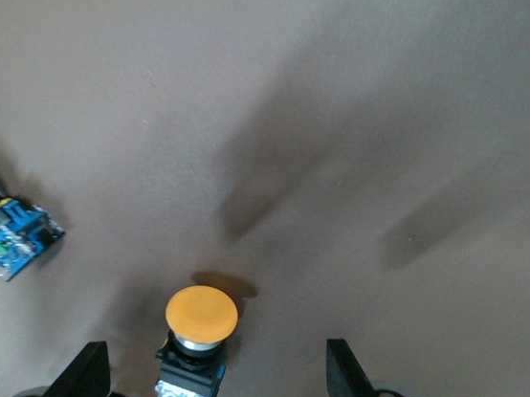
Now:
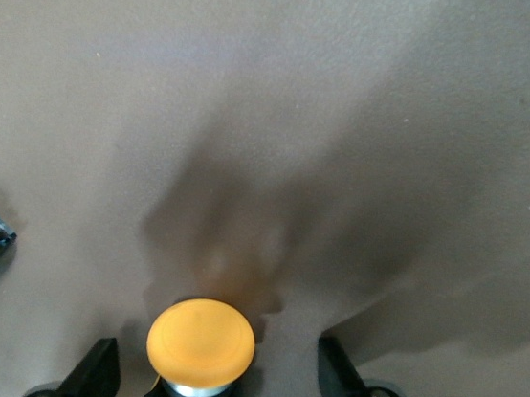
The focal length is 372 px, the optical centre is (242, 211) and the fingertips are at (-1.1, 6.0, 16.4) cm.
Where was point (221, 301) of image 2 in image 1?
[216, 288]
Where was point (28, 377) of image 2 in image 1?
[68, 340]
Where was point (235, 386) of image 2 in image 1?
[222, 345]
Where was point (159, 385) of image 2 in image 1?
[169, 342]
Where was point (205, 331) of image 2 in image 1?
[205, 307]
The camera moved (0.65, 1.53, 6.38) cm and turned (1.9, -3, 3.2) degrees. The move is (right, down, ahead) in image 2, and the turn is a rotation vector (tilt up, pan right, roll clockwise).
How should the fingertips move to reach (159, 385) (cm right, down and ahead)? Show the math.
In image 1: (169, 342)
Lens distortion: small
Corrected for the turn = (169, 342) rotated by (-1.9, 3, -3.2) degrees = (196, 358)
Disparity in x = 196 − 159 = 37 px
Pixels from centre = 196 − 242 = -46 px
Depth = (focal length × move right − pixels from centre × move ahead) / disparity = (372 × 0.65 − (-46) × 6.38) / 37 = (241.8 − (-293.48)) / 37 = 535.28 / 37 = 14.5 cm
Right of the camera = (x − centre x) × depth / focal length = (159 − 242) × 14.5 / 372 = -3.2 cm
Down from the camera = (y − centre y) × depth / focal length = (385 − 211) × 14.5 / 372 = 6.8 cm
From the fingertips = (right, down, depth) − fingertips = (-3.2, 6.8, 14.5) − (-1.1, 6.0, 16.4) = (-2.1, 0.8, -1.9) cm
Between the fingers? maybe
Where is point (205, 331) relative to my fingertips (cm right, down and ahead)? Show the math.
In image 1: (205, 307)
Lens distortion: small
Corrected for the turn = (205, 307) rotated by (-1.9, 3, -3.2) degrees = (230, 321)
Disparity in x = 230 − 205 = 25 px
Pixels from centre = 230 − 242 = -12 px
Depth = (focal length × move right − pixels from centre × move ahead) / disparity = (372 × 0.65 − (-12) × 6.38) / 25 = (241.8 − (-76.56)) / 25 = 318.36 / 25 = 12.7 cm
Right of the camera = (x − centre x) × depth / focal length = (205 − 242) × 12.7 / 372 = -1.3 cm
Down from the camera = (y − centre y) × depth / focal length = (331 − 211) × 12.7 / 372 = 4.1 cm
From the fingertips = (right, down, depth) − fingertips = (-1.3, 4.1, 12.7) − (-1.1, 6.0, 16.4) = (-0.2, -1.9, -3.7) cm
Between the fingers? no
